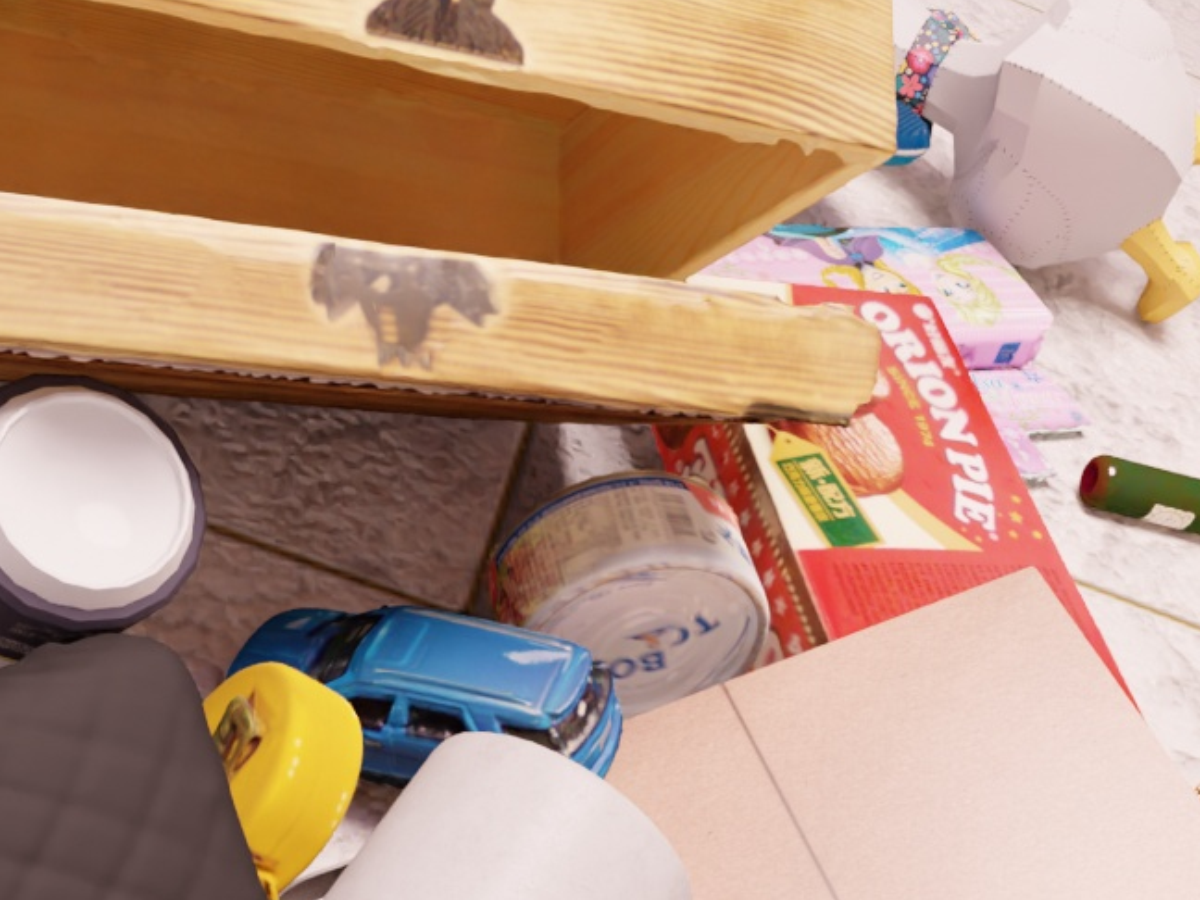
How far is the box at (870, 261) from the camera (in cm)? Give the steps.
Edges: (769, 231), (1080, 431)
Actual size ~ 16.6 cm
Size in pixels = sqrt((1080 - 769)**2 + (431 - 231)**2) = 370 px
Focal length ~ 1700 px
Distance from the camera = focal length * actual size / size in pixels = 1700 * 16.6 / 370 = 76.3 cm
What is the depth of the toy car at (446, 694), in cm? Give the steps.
Edges: (231, 671), (594, 661)
Actual size ~ 10.7 cm
Size in pixels = sqrt((594 - 231)**2 + (671 - 661)**2) = 363 px
Distance from the camera = focal length * actual size / size in pixels = 1700 * 10.7 / 363 = 50.1 cm
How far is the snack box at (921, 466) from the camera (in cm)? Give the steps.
Edges: (921, 296), (1131, 697)
Actual size ~ 16.3 cm
Size in pixels = sqrt((1131 - 921)**2 + (697 - 296)**2) = 453 px
Distance from the camera = focal length * actual size / size in pixels = 1700 * 16.3 / 453 = 61.2 cm
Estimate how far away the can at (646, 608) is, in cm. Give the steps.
Edges: (495, 619), (737, 522)
Actual size ~ 8.4 cm
Size in pixels = sqrt((737 - 495)**2 + (619 - 522)**2) = 261 px
Distance from the camera = focal length * actual size / size in pixels = 1700 * 8.4 / 261 = 54.7 cm
